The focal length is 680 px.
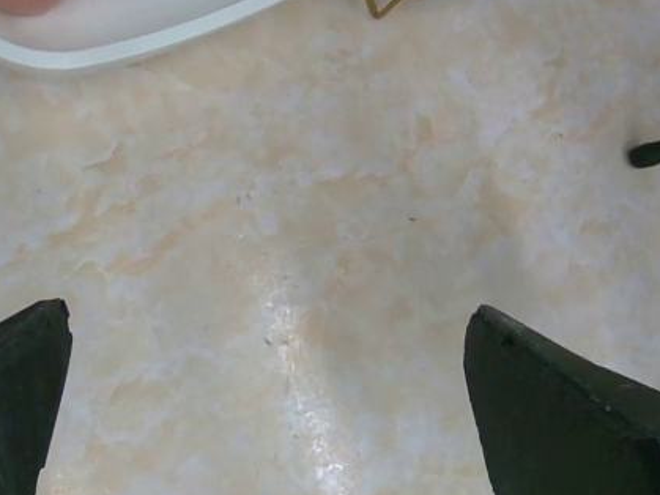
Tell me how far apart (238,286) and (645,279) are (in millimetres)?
321

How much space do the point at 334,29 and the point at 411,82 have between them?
0.065 m

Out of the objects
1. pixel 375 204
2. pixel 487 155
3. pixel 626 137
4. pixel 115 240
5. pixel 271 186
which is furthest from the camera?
pixel 626 137

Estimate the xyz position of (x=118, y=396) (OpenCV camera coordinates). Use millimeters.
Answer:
(-117, 82, 366)

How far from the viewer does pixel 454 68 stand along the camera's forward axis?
0.496 metres

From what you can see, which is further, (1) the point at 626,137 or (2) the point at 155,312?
(1) the point at 626,137

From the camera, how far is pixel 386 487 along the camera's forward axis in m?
0.424

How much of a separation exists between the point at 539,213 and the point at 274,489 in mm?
269

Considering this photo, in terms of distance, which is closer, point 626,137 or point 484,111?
point 484,111

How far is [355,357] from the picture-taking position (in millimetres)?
429

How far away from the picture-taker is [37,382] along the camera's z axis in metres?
0.124

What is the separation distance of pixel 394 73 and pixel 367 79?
0.072 feet

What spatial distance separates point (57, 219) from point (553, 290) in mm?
341

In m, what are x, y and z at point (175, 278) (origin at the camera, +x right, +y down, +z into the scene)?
(-0.090, 0.018, 0.389)

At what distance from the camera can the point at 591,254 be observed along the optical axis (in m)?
0.520

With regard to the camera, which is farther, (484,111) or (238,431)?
(484,111)

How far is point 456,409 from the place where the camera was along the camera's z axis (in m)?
0.453

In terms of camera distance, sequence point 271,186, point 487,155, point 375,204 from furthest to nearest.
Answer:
point 487,155, point 375,204, point 271,186

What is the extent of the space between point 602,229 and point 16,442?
1.607ft

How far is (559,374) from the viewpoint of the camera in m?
0.107

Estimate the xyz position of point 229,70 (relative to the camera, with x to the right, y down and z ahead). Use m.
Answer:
(-0.064, -0.112, 0.423)

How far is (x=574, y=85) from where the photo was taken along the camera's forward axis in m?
0.541

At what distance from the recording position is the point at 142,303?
0.379 metres
